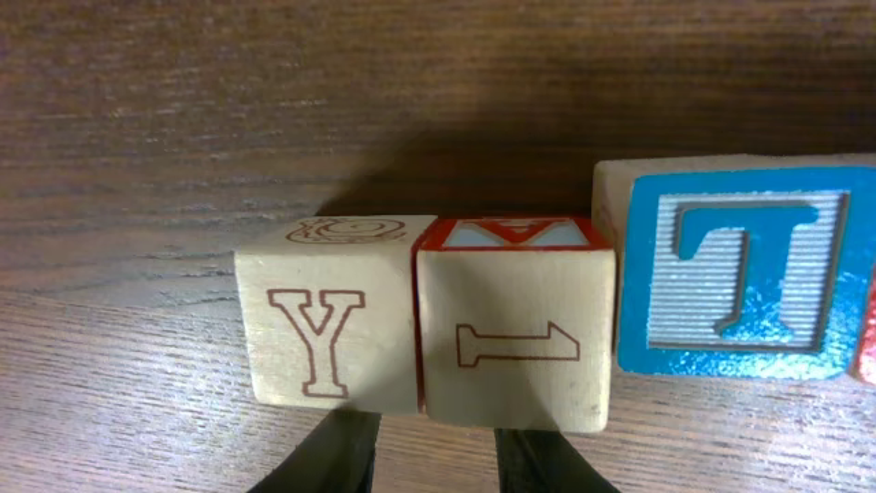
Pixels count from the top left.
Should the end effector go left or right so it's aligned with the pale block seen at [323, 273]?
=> left
